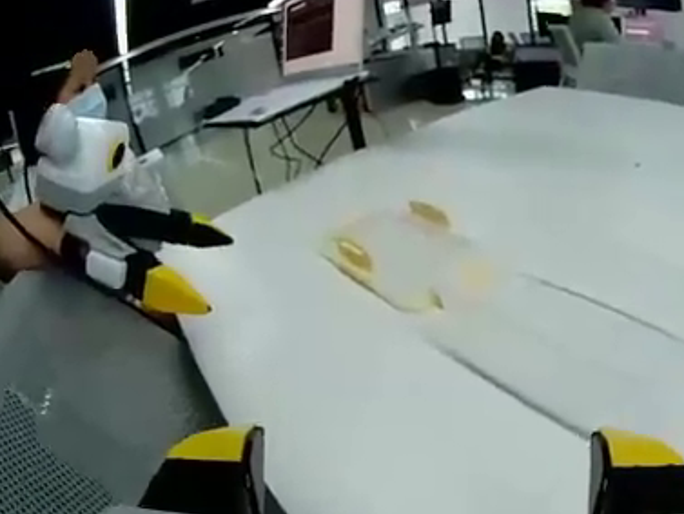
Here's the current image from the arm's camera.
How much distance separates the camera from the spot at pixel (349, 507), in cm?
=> 18.3 centimeters
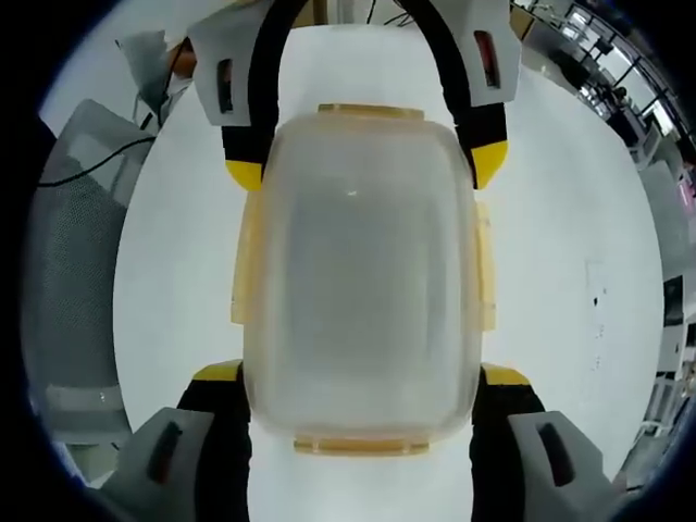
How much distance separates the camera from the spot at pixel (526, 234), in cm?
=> 17.4 centimeters
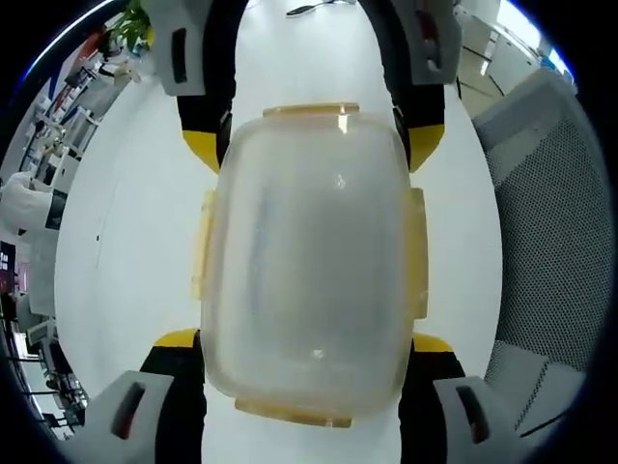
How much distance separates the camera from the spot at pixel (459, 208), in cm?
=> 15.1 centimeters
